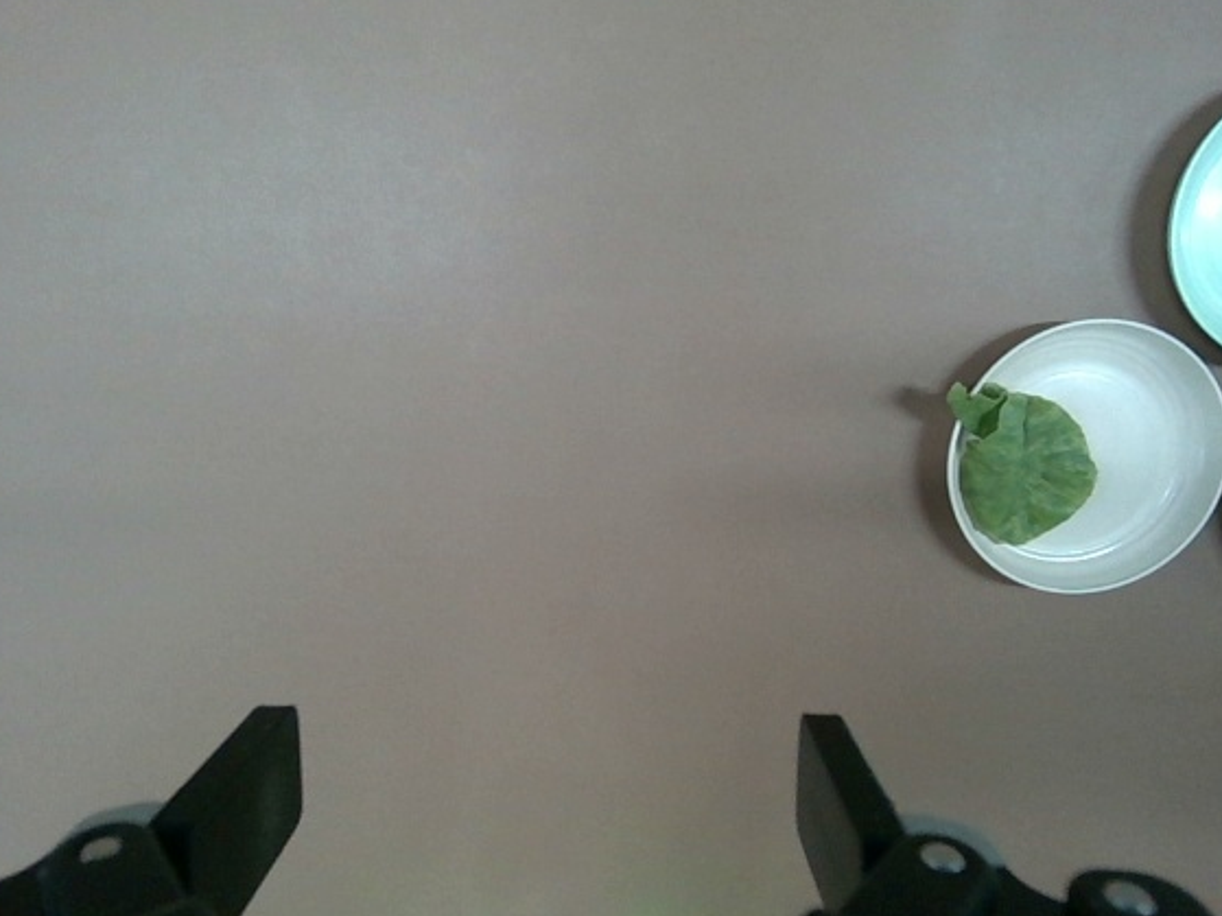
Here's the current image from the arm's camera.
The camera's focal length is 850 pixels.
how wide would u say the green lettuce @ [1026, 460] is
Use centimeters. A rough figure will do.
9 cm
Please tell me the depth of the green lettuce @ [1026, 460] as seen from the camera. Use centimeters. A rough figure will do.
61 cm
